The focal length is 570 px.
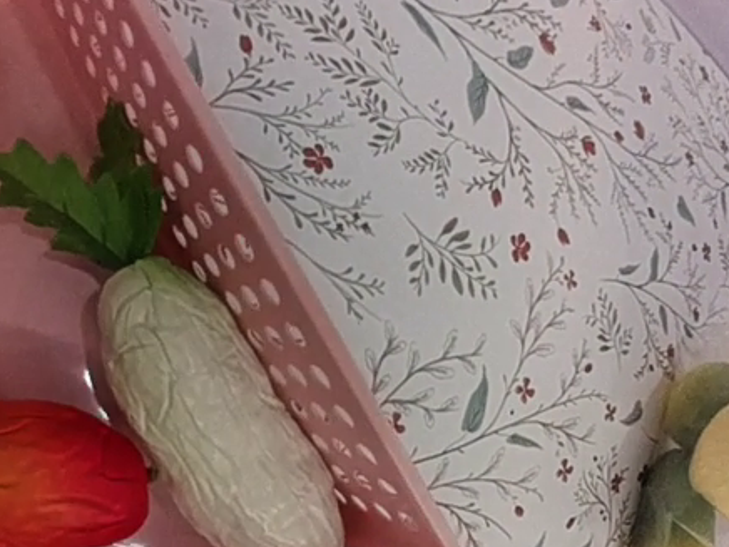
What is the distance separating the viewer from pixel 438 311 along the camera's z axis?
0.280m

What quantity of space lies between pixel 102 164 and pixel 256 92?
0.266 ft

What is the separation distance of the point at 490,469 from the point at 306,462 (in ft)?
0.452

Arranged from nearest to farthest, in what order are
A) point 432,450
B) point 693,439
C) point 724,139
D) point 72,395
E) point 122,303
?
point 122,303, point 72,395, point 432,450, point 693,439, point 724,139

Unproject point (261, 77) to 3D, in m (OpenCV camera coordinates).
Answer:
(-0.046, -0.090, 0.248)

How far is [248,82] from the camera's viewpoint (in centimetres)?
24.5

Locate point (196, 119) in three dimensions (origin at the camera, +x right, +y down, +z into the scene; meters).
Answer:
(-0.045, -0.042, 0.146)

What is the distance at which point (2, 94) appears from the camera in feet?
0.614

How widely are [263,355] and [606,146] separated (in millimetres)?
293

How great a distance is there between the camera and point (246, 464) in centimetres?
17.2

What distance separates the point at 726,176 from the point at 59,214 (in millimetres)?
547

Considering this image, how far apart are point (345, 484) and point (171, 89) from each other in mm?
147

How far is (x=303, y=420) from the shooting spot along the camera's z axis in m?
0.198

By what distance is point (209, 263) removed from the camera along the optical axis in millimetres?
189

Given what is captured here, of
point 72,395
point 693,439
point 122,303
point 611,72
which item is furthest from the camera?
point 611,72

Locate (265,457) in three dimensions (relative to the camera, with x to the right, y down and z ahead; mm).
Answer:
(-32, 59, 175)

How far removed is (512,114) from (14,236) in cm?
27.1

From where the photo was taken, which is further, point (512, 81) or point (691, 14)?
point (691, 14)

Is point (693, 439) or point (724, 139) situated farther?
point (724, 139)

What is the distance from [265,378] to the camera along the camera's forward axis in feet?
0.626

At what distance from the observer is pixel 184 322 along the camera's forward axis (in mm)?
171

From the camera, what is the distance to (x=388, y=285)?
10.53 inches

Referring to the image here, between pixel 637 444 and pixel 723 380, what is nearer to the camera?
pixel 723 380
